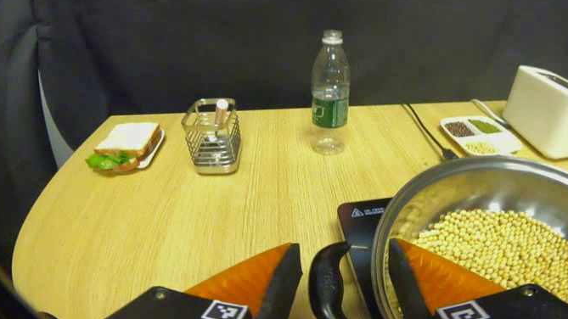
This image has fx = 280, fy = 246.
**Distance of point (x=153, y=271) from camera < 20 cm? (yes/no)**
No.

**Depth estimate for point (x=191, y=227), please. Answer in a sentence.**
The range from the camera to point (x=191, y=227) is 34.1 cm.

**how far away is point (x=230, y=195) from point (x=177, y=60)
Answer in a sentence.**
The estimated distance from point (x=230, y=195) to point (x=177, y=60) is 45.2 cm.

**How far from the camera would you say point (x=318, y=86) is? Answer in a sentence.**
The range from the camera to point (x=318, y=86) is 38.8 cm.

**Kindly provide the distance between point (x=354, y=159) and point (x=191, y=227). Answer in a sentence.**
Measured point to point, point (x=354, y=159) and point (x=191, y=227) are 28.2 cm apart.

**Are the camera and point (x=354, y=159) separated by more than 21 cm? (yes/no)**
Yes.

